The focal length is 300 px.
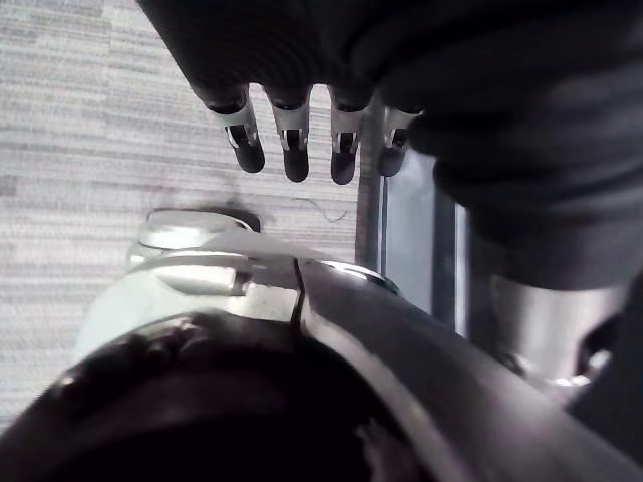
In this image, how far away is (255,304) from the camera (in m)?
0.106

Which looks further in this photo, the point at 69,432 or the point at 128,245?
the point at 128,245

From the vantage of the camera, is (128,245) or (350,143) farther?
(128,245)

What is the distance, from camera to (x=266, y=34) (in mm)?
69

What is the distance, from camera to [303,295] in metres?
0.107

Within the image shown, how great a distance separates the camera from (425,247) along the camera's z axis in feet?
1.779

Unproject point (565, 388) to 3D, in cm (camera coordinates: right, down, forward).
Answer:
(6.7, 3.9, 8.7)

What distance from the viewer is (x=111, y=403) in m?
0.075

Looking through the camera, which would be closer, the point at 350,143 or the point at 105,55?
the point at 350,143

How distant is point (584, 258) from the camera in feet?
0.221

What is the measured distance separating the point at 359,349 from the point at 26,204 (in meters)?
0.653

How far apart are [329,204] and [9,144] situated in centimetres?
54.0

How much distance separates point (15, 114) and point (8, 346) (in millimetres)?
374

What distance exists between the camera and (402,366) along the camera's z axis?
8.0cm

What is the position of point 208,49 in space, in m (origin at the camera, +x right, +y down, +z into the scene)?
(-0.030, -0.050, 0.076)

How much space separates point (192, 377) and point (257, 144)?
4.30 inches

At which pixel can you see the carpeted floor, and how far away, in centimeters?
(100, 121), 52.1 centimeters

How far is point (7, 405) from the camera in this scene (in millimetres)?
472
